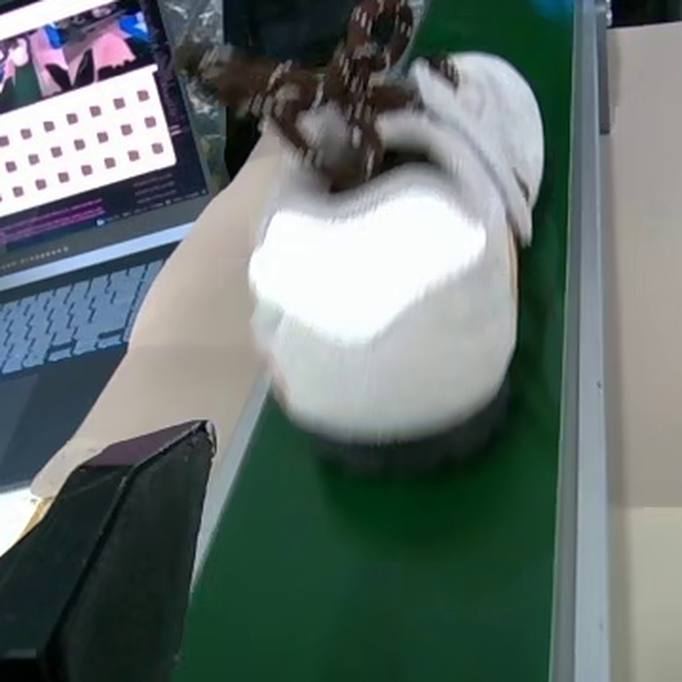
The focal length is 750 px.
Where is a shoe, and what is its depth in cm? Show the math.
Location: (397, 211)
Endpoints: (253, 252), (515, 258)
Apparent span = √((515 - 253)² + (258 - 252)²) = 262 px
Physical span ≈ 5.4 cm
Depth = focal length · physical span / apparent span = 750 · 5.4 / 262 = 15.5 cm
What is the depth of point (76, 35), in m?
0.57
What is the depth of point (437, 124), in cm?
15.5
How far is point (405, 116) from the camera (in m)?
0.15
